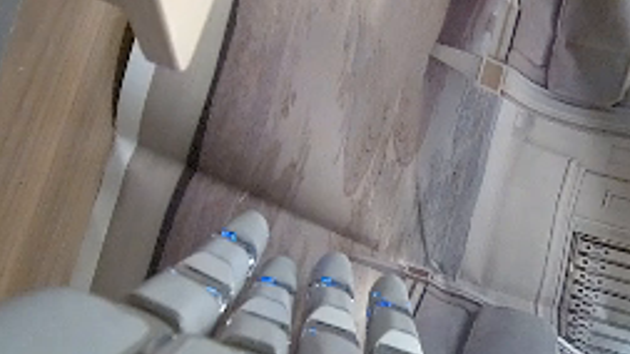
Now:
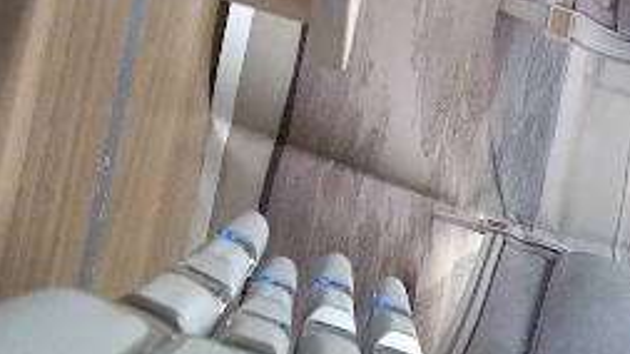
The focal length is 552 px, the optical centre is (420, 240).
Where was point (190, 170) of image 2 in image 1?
[82, 188]
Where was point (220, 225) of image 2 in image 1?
[113, 252]
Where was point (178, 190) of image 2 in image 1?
[62, 209]
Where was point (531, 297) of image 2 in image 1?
[449, 350]
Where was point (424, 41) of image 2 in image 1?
[352, 79]
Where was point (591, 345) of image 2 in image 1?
out of view
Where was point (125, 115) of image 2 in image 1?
out of view
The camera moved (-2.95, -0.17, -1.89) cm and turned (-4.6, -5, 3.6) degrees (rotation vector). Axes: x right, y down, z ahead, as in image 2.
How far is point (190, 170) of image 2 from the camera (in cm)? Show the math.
Same point in image 1: (82, 188)
Lens distortion: small
Corrected for the turn = (82, 188) rotated by (4.6, 5, -3.6) degrees = (139, 166)
Disparity in x = 139 − 190 = -51 px
Pixels from centre = 139 − 420 = -281 px
Depth = (focal length × move right − pixels from centre × move ahead) ÷ disparity = (552 × (-2.95) − (-281) × (-1.89)) ÷ (-51) = (-1628.4 − 531.09) ÷ (-51) = -2159.49 ÷ (-51) = 42.3 cm
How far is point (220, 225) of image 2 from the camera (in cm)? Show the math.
Same point in image 1: (113, 252)
Lens distortion: small
Corrected for the turn = (113, 252) rotated by (4.6, 5, -3.6) degrees = (173, 225)
Disparity in x = 173 − 220 = -47 px
Pixels from centre = 173 − 420 = -247 px
Depth = (focal length × move right − pixels from centre × move ahead) ÷ disparity = (552 × (-2.95) − (-247) × (-1.89)) ÷ (-47) = (-1628.4 − 466.83) ÷ (-47) = -2095.23 ÷ (-47) = 44.6 cm
